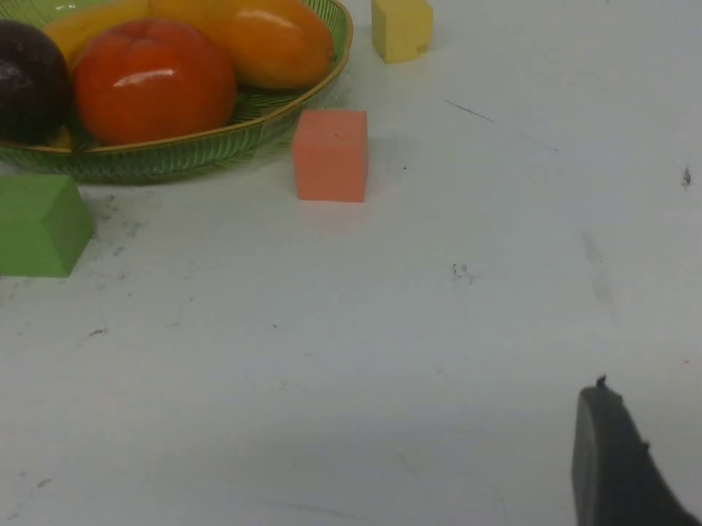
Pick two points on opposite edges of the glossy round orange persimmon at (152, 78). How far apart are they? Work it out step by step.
True span ≈ 8.3 cm
Endpoints: (75, 90), (232, 67)
Span in pixels = sqrt((232 - 75)^2 + (90 - 67)^2) = 159 px
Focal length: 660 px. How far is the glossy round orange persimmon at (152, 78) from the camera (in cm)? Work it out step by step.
Distance = focal length * true span / span in pixels = 660 * 8.3 / 159 = 34.5 cm
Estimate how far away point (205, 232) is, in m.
0.340
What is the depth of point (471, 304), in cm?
30.5
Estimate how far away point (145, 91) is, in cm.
34.3
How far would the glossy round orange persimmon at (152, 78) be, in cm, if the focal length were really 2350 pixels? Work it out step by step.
Distance = focal length * true span / span in pixels = 2350 * 8.3 / 159 = 122.7 cm
